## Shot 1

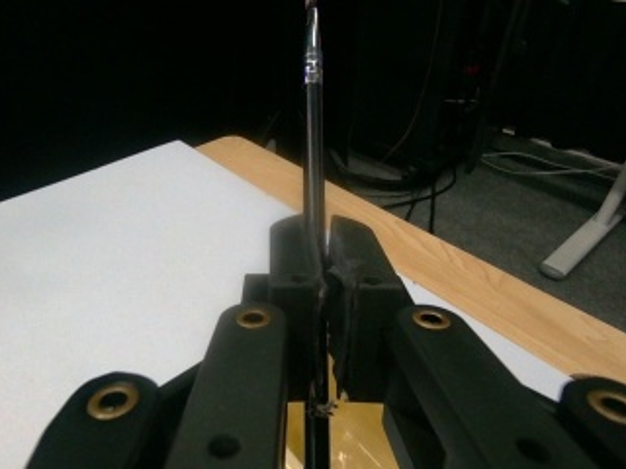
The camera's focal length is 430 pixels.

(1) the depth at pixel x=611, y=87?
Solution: 1.78 m.
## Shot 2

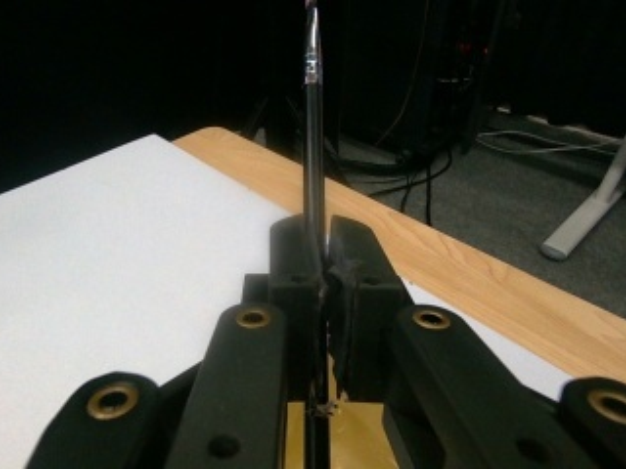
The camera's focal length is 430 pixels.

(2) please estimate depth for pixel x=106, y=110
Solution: 0.97 m.
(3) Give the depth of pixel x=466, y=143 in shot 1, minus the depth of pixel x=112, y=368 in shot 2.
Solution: 1.51 m.
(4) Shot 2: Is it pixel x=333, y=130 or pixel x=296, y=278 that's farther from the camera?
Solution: Pixel x=333, y=130.
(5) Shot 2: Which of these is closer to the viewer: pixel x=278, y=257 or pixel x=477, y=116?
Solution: Pixel x=278, y=257.
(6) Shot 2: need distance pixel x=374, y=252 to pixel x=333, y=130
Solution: 1.59 m.
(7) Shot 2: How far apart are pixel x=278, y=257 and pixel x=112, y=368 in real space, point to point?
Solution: 0.25 m.
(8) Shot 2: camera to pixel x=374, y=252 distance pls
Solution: 0.09 m.
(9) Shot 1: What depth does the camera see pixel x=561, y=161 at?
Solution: 1.96 m.
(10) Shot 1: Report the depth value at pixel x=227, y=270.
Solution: 0.39 m.
